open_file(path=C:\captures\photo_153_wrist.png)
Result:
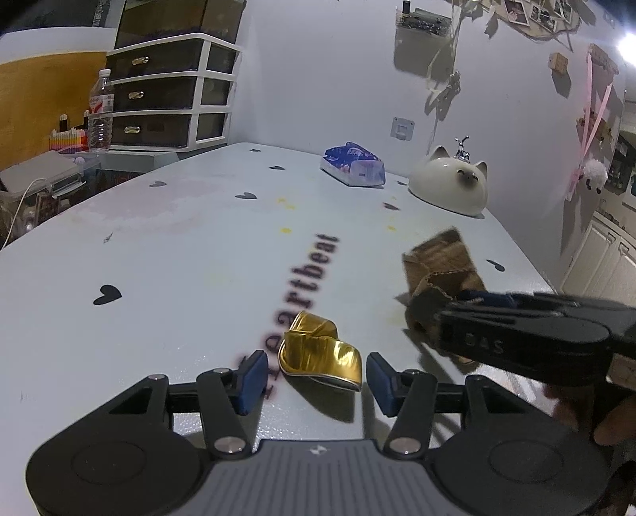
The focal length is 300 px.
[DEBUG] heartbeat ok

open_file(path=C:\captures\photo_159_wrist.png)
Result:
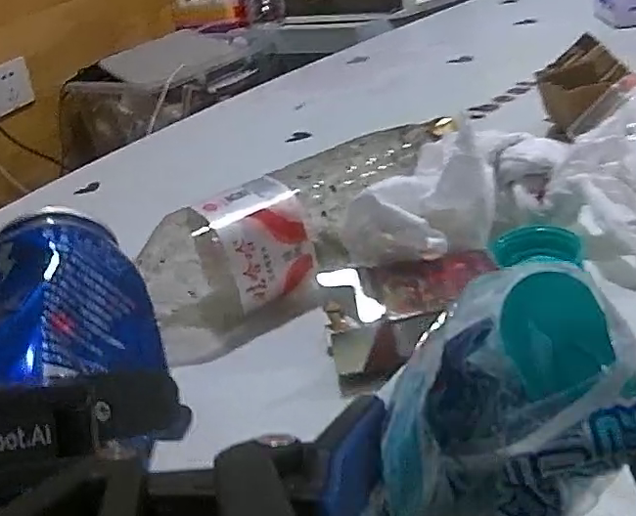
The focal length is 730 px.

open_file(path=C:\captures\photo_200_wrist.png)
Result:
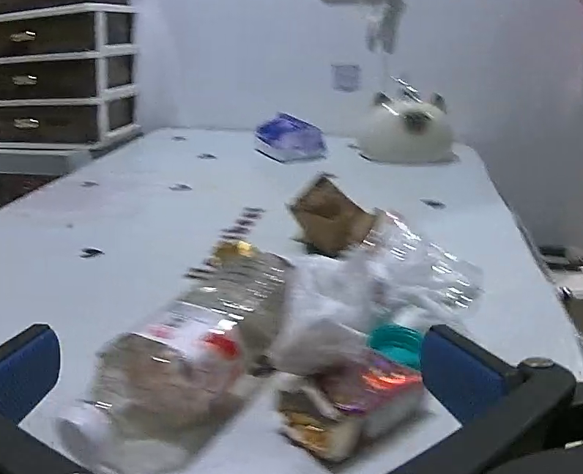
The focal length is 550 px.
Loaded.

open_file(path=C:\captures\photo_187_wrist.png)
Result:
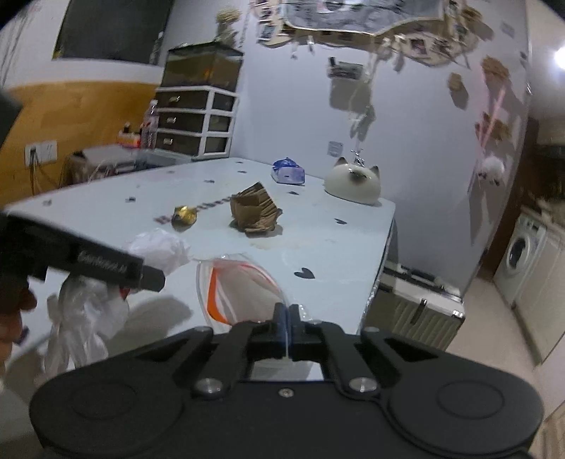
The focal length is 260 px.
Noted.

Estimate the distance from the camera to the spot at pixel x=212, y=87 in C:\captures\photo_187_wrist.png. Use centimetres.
84.9
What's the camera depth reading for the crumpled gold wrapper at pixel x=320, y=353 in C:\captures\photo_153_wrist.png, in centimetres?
15.6
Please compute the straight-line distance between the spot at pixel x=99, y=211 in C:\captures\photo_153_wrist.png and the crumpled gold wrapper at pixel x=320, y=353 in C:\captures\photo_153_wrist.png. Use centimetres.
34.3
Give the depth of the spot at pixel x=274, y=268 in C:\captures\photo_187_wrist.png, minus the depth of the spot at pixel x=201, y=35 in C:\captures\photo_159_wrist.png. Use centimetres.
-93.7
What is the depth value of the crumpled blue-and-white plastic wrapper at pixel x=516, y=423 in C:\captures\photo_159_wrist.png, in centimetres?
11.9
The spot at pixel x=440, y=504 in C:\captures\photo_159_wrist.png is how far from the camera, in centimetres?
12.2
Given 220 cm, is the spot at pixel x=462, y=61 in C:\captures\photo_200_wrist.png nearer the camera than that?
Yes
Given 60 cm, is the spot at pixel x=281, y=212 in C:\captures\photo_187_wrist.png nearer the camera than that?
Yes
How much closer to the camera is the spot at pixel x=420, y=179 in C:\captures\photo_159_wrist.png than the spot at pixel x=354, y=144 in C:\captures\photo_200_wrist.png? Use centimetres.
72.2
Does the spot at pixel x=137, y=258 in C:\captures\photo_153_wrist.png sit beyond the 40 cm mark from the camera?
No
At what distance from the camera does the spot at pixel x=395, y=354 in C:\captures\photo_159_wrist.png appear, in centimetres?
32.9
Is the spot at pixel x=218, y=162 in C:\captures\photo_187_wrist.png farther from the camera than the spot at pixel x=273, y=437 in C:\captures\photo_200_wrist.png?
Yes
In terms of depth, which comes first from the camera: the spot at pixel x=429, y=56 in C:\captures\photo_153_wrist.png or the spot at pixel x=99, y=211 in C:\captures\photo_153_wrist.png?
spot at pixel x=99, y=211 in C:\captures\photo_153_wrist.png
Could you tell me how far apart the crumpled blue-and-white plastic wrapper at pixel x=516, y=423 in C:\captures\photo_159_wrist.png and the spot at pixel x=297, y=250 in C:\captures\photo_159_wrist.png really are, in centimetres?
28.4
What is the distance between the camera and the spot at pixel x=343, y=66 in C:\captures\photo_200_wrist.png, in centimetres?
112.0
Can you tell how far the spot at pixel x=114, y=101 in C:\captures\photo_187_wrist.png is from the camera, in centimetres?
94.9
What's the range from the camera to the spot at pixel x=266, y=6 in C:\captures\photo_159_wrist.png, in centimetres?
126.0
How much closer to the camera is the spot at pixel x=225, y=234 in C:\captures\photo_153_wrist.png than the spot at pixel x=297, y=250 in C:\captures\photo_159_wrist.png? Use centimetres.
9.9
